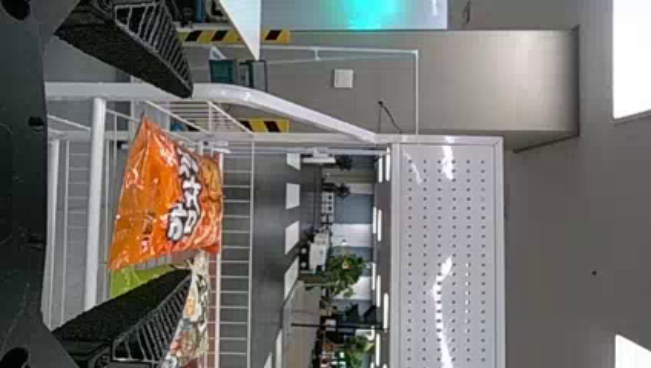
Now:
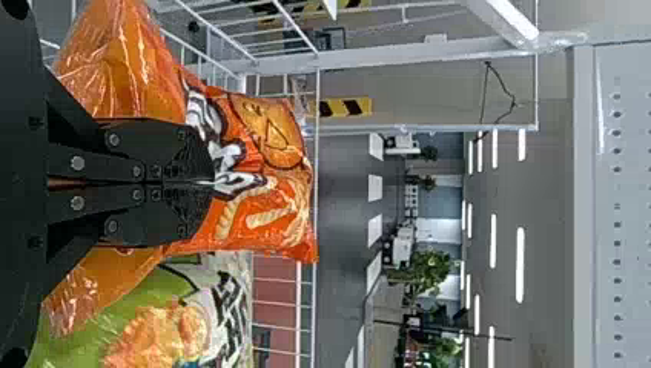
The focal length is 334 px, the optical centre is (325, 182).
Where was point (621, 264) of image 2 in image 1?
[411, 255]
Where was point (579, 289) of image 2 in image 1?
[393, 269]
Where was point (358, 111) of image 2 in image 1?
[276, 129]
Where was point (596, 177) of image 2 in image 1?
[400, 211]
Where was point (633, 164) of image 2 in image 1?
[416, 205]
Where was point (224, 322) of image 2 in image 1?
[201, 302]
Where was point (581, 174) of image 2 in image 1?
[393, 209]
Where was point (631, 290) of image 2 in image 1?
[415, 268]
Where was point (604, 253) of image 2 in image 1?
[404, 250]
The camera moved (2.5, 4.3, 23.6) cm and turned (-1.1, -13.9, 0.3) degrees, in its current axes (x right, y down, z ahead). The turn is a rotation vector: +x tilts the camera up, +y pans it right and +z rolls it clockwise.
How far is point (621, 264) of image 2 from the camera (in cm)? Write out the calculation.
Match in image 1: (411, 255)
Lens distortion: small
Corrected for the turn = (411, 255) rotated by (1.1, 13.9, -0.3) degrees = (505, 255)
Disparity in x = 505 - 621 = -116 px
Pixels from centre = 505 - 325 = 180 px
Depth = (focal length · move right - pixels from centre · move ahead) / disparity = (334 · 2.5 - 180 · 23.6) / (-116) = (835 - 4248) / (-116) = -3413 / (-116) = 29.4 cm
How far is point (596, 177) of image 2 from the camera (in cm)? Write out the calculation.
Match in image 1: (400, 211)
Lens distortion: small
Corrected for the turn = (400, 211) rotated by (1.1, 13.9, -0.3) degrees = (492, 206)
Disparity in x = 492 - 596 = -104 px
Pixels from centre = 492 - 325 = 167 px
Depth = (focal length · move right - pixels from centre · move ahead) / disparity = (334 · 2.5 - 167 · 23.6) / (-104) = (835 - 3941.2) / (-104) = -3106.2 / (-104) = 29.9 cm
